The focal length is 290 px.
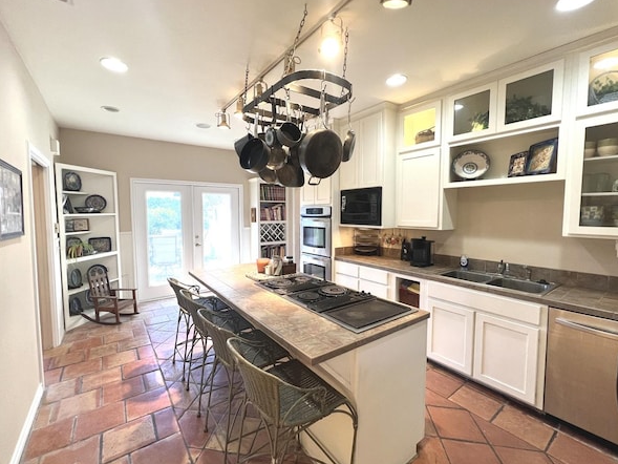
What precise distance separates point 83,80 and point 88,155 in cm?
189

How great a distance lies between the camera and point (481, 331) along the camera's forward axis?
2.29m

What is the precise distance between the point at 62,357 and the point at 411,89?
4.28 m

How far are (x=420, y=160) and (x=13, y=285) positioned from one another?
3.39 metres

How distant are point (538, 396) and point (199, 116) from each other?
13.2 feet

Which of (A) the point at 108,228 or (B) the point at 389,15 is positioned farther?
(A) the point at 108,228

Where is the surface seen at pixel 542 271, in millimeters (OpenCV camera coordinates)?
(1974, 332, 2471)

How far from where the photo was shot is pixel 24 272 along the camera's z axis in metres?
1.95

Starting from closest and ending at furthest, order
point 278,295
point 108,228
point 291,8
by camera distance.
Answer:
point 291,8
point 278,295
point 108,228

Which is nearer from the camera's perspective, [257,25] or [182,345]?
[257,25]

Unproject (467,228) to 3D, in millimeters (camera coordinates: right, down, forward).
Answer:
(1605, -37, 2944)

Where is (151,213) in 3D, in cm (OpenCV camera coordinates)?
(-250, -29, 445)

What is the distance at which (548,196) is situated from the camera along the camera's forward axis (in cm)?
242

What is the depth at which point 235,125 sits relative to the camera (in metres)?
3.67

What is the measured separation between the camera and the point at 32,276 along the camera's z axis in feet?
6.94

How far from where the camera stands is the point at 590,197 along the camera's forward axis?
2.02 metres

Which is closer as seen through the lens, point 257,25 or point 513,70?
point 257,25

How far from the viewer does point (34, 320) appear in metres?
2.11

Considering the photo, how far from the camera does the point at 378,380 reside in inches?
56.3

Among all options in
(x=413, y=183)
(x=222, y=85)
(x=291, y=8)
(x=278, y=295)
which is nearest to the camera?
(x=291, y=8)

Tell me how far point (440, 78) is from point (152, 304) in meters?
4.69

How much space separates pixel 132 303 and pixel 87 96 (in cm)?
253

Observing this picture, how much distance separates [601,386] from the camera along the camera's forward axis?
1.78m
